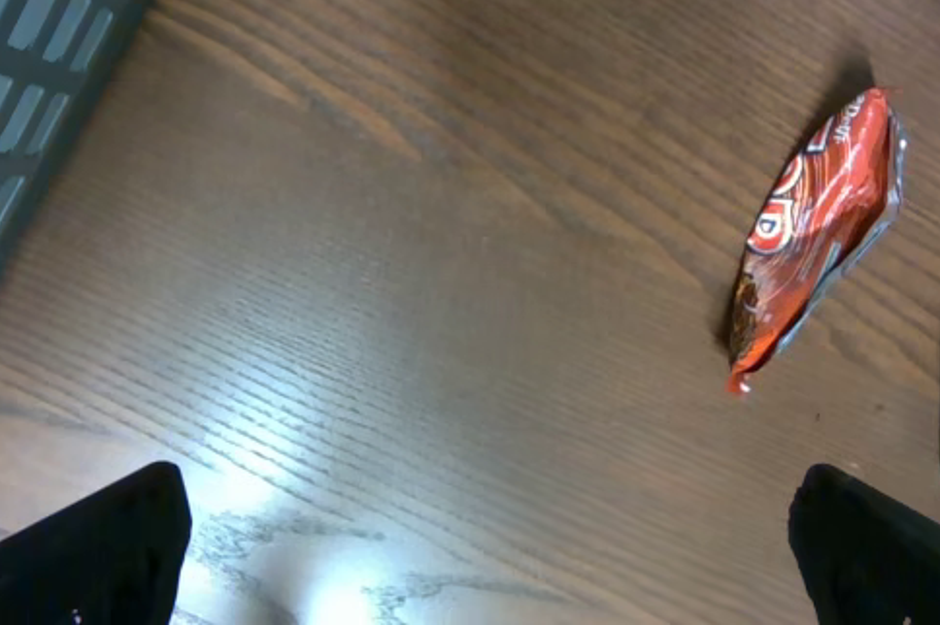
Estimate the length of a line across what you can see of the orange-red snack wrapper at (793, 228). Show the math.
True span: about 5.1 cm
Opposite edges: (765, 204), (843, 271)
Span in pixels = sqrt((843 - 765)^2 + (271 - 204)^2) = 103 px
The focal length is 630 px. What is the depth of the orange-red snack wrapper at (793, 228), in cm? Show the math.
Distance = focal length * true span / span in pixels = 630 * 5.1 / 103 = 31.2 cm
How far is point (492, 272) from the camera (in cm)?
32.0
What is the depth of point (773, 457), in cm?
34.8
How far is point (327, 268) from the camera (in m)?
0.31
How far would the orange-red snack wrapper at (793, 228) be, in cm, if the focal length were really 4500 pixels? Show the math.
Distance = focal length * true span / span in pixels = 4500 * 5.1 / 103 = 222.8 cm
